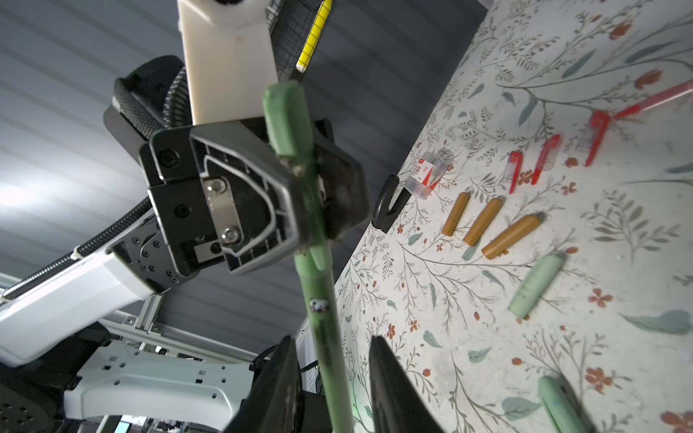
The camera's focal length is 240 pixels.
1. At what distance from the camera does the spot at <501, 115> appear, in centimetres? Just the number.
32.2
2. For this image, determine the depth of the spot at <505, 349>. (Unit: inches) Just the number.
8.3
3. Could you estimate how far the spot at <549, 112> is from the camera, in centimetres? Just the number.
26.2
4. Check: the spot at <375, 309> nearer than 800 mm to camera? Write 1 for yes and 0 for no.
1
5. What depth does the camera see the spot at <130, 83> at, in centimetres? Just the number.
16.2
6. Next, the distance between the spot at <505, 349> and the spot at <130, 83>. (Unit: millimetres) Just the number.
346
